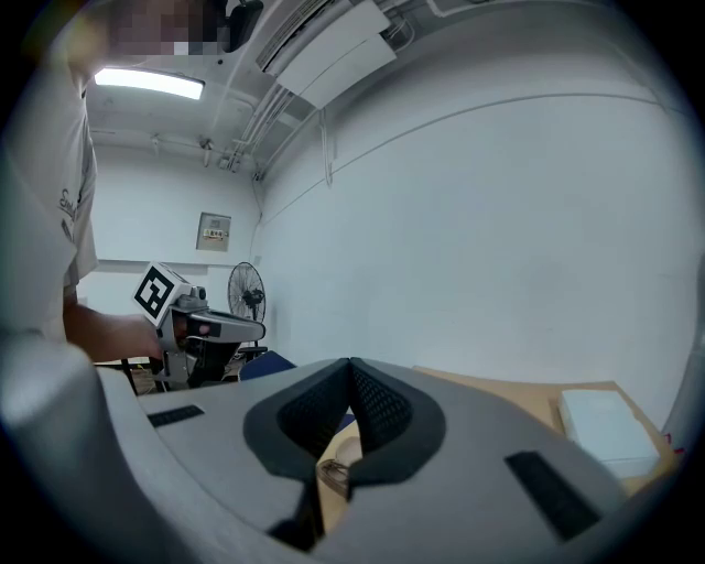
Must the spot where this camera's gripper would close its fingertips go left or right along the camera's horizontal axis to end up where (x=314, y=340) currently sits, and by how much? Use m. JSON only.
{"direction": "left", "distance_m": 0.336}

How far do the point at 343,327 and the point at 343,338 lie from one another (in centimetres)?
8.2

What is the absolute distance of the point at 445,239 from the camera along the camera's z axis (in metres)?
0.73

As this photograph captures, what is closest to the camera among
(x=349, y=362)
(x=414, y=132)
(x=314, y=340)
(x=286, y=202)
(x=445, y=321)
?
(x=349, y=362)

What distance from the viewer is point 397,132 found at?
0.89 metres

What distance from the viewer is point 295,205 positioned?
1.67m

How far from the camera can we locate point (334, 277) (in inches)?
48.10

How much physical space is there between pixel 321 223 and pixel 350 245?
421 mm

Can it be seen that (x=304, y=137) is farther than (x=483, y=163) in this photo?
Yes

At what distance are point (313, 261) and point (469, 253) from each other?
3.760 feet

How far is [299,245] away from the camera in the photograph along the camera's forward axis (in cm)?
156.8

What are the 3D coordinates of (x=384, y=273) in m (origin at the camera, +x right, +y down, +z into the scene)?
(0.179, -0.027, 0.944)

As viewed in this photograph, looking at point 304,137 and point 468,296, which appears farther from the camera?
point 304,137

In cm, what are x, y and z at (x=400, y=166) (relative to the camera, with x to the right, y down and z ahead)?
(28.3, -68.2, 88.2)

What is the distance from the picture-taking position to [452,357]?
67.2 centimetres

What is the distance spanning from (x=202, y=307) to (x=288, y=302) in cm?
156.6

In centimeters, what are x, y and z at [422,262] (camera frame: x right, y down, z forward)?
(34.6, -8.0, 80.1)

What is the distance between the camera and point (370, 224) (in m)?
1.02

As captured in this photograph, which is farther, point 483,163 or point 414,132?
point 414,132

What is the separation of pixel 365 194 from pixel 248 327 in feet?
3.57

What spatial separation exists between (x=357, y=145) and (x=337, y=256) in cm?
91.1

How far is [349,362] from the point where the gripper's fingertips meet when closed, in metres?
0.006

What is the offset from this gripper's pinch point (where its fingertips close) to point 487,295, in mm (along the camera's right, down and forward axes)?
(576, 21, 488)

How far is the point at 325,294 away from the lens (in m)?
1.28

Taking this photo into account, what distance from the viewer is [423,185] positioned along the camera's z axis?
794 mm

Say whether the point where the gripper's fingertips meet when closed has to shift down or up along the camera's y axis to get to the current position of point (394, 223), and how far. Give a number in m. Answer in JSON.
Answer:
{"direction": "up", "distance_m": 0.371}

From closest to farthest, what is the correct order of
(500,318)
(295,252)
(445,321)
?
(500,318) → (445,321) → (295,252)
